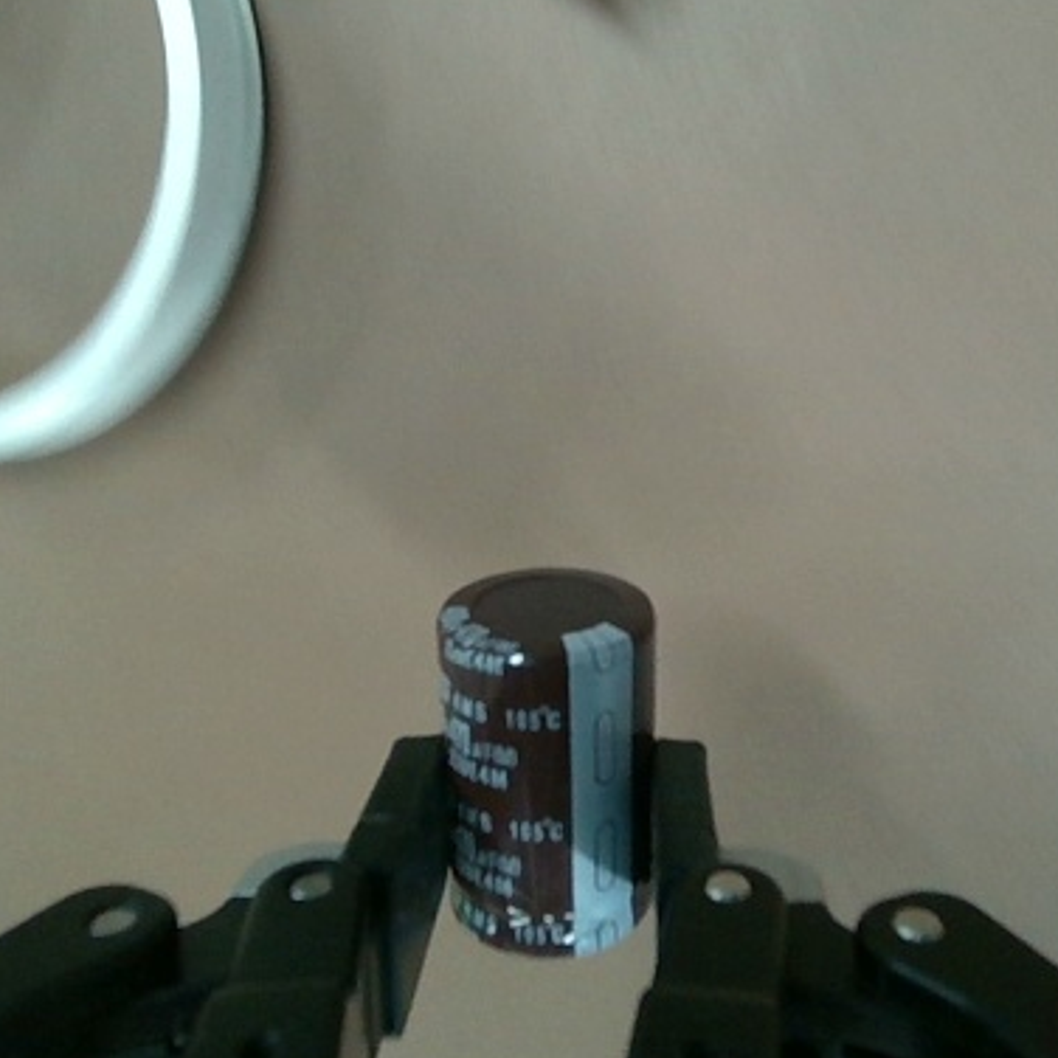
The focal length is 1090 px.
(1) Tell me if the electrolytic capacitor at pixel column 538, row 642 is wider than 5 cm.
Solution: no
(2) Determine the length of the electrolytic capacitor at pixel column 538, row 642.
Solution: 5.2 cm
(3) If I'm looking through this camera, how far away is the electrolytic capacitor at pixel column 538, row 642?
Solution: 14.2 cm
